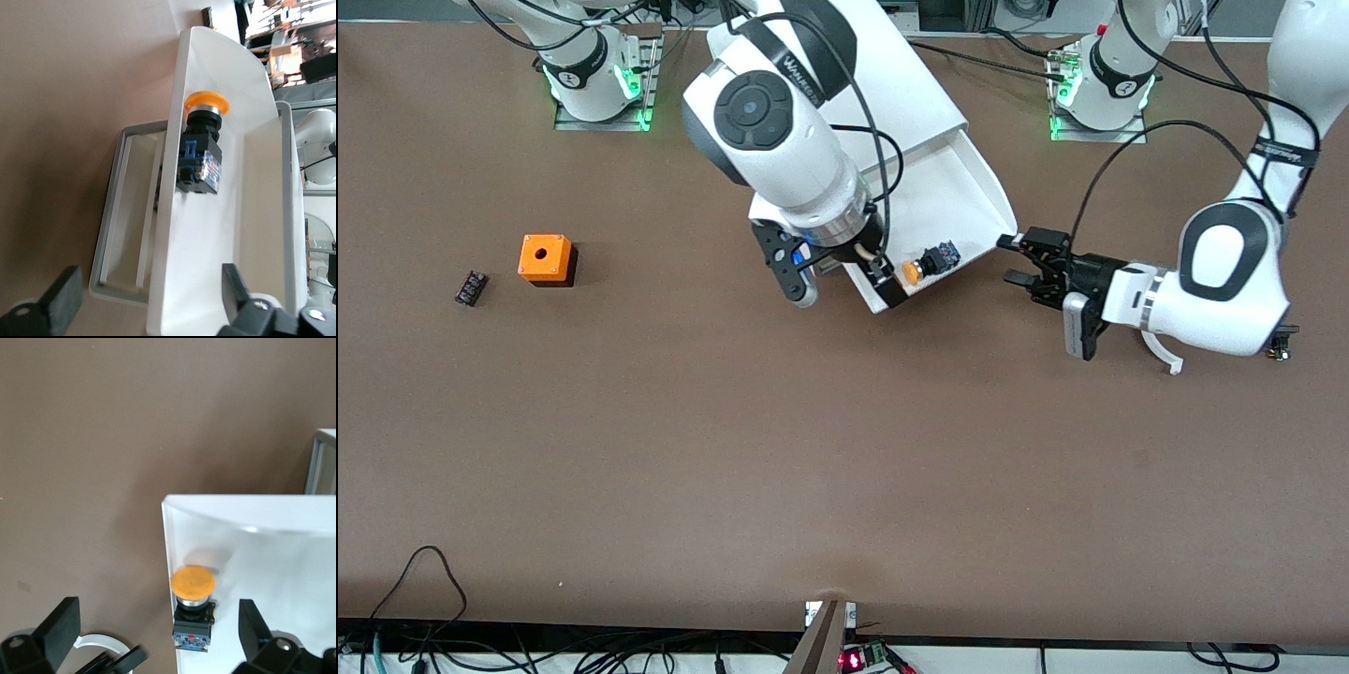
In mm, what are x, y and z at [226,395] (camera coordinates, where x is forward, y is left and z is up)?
(376, -82, 156)

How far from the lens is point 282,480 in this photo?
16.28 inches

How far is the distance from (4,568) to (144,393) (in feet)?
1.596

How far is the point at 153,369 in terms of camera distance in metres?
0.379

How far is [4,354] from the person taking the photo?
0.407 metres

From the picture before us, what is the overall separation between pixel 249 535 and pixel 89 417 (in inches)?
12.70

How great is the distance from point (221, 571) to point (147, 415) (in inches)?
10.47

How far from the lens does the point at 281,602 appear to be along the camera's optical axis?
246 mm

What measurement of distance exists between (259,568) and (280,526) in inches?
2.40

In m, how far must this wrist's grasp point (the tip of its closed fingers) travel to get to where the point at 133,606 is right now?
0.456

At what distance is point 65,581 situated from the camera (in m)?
0.586

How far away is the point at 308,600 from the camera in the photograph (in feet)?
0.777

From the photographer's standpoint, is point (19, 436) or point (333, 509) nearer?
point (333, 509)

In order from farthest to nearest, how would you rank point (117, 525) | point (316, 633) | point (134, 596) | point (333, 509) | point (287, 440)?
point (134, 596), point (117, 525), point (287, 440), point (316, 633), point (333, 509)

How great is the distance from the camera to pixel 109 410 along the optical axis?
41.5cm

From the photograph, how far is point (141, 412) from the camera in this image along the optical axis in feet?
1.338

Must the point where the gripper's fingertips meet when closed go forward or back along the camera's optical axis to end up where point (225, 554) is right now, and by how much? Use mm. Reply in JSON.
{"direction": "forward", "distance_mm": 71}

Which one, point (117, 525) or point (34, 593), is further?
point (34, 593)

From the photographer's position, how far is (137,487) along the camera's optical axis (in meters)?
0.462

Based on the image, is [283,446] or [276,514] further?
[283,446]

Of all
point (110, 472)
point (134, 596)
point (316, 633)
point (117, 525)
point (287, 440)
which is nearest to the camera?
point (316, 633)

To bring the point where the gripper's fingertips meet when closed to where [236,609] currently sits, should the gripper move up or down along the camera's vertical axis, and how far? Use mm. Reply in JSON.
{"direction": "down", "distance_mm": 42}

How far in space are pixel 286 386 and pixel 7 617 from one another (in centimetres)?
77.3

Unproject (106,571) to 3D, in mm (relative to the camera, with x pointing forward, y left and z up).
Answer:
(554, 124, -133)

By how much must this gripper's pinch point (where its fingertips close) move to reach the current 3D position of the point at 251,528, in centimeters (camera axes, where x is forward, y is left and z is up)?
(2.6, -6.3, 4.5)

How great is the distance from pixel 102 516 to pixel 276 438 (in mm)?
321

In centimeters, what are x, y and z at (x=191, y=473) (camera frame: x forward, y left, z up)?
(43.5, -3.9, 5.2)
